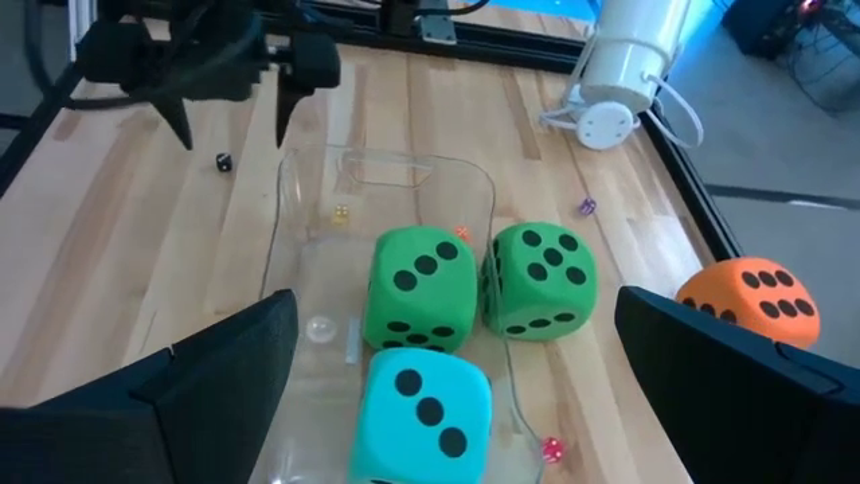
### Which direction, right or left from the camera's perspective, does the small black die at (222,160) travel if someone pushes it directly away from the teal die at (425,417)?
Left.

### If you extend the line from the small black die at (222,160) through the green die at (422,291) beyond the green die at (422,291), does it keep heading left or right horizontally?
Right.

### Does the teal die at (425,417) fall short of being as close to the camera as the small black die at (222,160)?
No.

